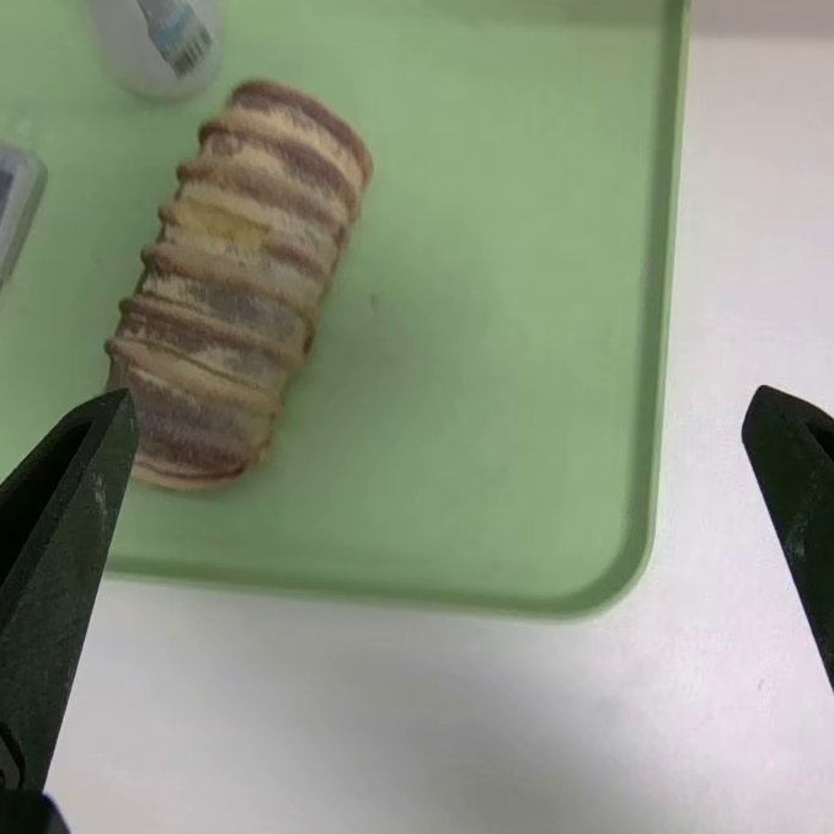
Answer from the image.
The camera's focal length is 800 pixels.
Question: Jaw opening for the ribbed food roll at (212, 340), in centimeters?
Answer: 6.5 cm

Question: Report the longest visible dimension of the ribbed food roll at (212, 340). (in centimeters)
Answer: 14.4 cm

